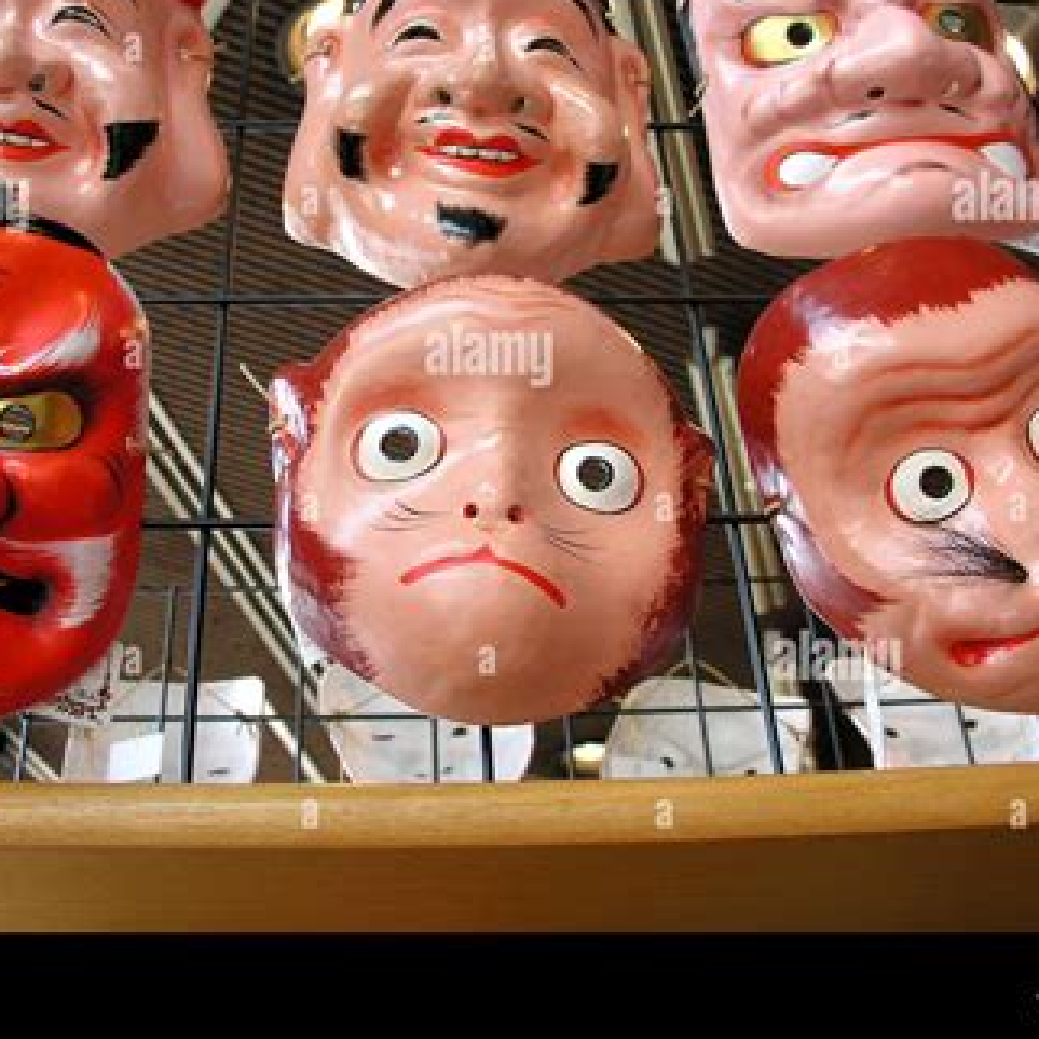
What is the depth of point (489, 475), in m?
0.879
